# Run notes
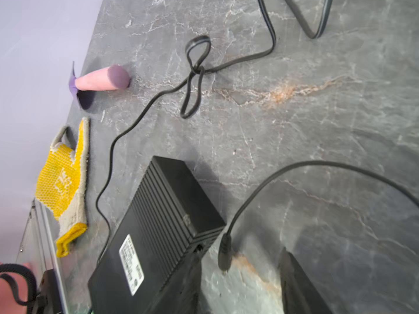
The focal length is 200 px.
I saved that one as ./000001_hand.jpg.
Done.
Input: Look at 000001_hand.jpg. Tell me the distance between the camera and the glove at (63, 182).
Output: 35.5 centimetres
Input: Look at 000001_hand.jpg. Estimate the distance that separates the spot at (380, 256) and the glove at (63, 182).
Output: 41.0 centimetres
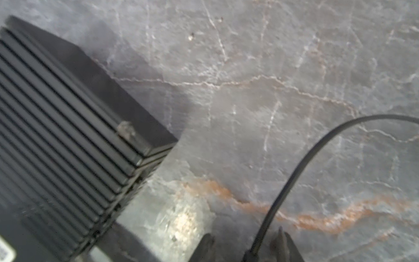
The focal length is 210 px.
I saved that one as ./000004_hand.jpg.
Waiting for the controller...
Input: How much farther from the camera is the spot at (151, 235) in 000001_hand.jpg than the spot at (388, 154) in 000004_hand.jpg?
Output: 6.3 centimetres
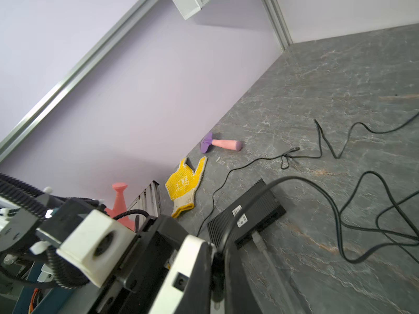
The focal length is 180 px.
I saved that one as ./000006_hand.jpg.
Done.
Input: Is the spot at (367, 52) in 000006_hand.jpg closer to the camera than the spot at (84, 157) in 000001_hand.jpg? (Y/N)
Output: N
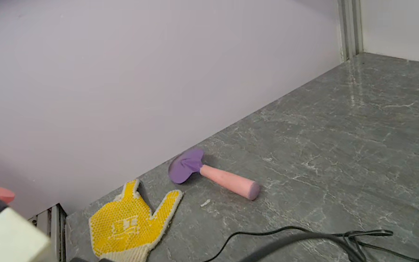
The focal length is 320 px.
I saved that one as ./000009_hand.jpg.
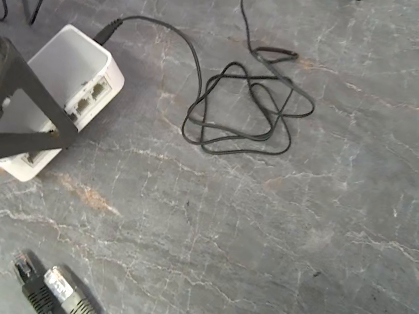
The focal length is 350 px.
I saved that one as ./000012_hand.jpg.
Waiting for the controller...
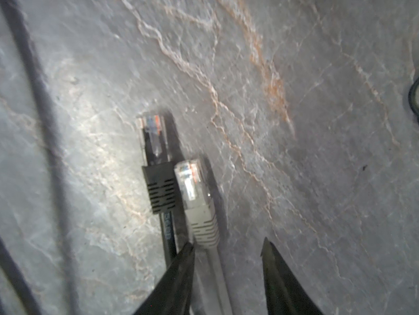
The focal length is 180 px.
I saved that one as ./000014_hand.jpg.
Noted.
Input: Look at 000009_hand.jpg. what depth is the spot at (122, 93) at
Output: 59.9 centimetres
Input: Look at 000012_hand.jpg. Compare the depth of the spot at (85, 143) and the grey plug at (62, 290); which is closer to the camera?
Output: the grey plug at (62, 290)
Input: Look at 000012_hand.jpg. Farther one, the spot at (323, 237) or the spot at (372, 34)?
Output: the spot at (372, 34)
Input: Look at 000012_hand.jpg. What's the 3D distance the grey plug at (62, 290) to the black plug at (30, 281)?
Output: 2.2 centimetres
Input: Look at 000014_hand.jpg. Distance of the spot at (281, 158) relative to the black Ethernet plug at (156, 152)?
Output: 6.6 centimetres
